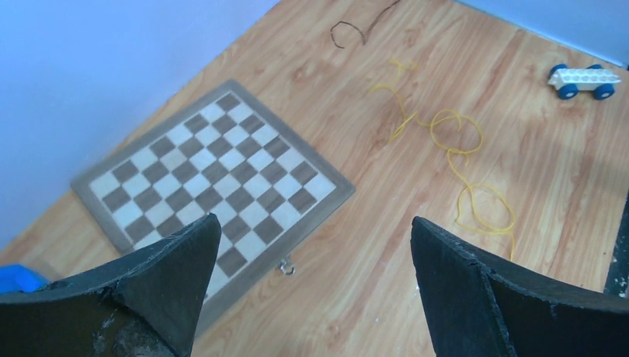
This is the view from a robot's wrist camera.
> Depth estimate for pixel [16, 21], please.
~34.3 centimetres
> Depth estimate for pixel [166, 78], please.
~54.7 centimetres
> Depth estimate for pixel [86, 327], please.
~6.3 centimetres
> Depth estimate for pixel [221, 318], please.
~41.3 centimetres
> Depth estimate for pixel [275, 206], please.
~45.8 centimetres
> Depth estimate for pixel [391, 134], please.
~54.7 centimetres
